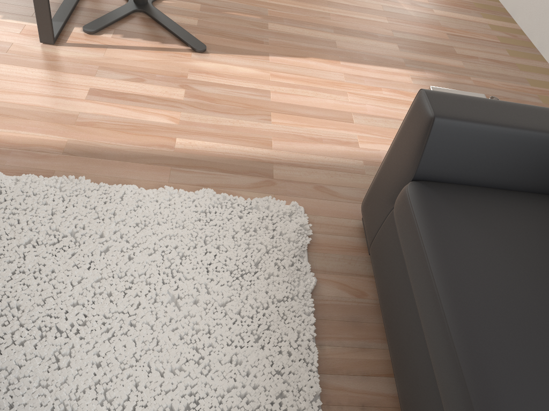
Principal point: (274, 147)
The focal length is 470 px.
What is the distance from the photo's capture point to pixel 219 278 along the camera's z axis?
1535mm

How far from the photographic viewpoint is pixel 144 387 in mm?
1269

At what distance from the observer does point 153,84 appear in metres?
2.23

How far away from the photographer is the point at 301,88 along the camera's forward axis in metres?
2.44

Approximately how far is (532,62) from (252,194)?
2368 mm

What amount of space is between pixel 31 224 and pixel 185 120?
0.78 meters

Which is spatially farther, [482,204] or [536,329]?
[482,204]

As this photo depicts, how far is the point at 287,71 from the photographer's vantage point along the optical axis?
8.28 ft

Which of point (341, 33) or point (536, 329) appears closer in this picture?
point (536, 329)

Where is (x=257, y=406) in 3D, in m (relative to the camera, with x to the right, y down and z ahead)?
(-0.05, 0.71, 1.28)

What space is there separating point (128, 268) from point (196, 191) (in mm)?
400

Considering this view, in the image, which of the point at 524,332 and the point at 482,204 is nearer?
the point at 524,332

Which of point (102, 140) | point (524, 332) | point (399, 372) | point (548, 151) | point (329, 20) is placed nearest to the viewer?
point (524, 332)

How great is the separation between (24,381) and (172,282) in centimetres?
46

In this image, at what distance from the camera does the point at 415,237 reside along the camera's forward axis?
1292mm

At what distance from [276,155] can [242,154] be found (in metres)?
0.15

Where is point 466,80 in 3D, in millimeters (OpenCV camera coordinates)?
(1153, -401, 2830)

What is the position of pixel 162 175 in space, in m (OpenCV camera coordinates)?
(-0.44, 0.11, 1.84)

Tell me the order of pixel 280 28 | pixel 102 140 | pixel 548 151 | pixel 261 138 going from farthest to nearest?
pixel 280 28, pixel 261 138, pixel 102 140, pixel 548 151

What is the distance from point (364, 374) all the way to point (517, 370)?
527mm

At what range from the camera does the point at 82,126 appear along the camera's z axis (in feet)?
6.39

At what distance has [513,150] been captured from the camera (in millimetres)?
1414

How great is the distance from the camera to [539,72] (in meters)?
3.09
